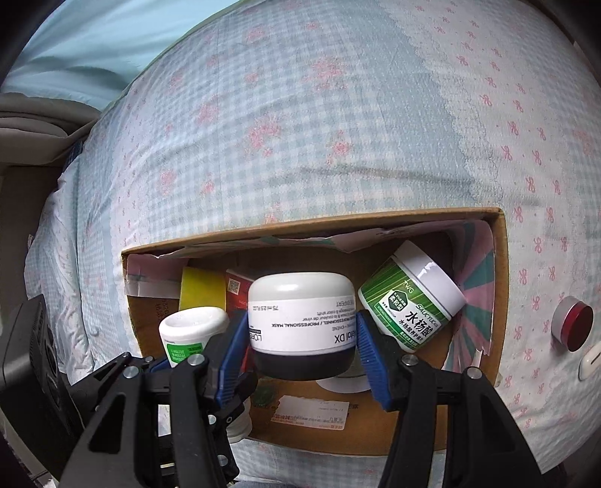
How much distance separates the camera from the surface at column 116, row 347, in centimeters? approximately 41.0 cm
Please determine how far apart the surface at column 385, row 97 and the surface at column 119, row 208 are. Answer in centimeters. approximately 48.1 cm
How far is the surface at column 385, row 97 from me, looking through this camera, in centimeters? approximately 17.5 cm
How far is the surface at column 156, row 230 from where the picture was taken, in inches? approximately 11.7 in
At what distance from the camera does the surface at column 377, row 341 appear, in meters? approximately 0.088 m
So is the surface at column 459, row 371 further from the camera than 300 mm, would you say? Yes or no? no
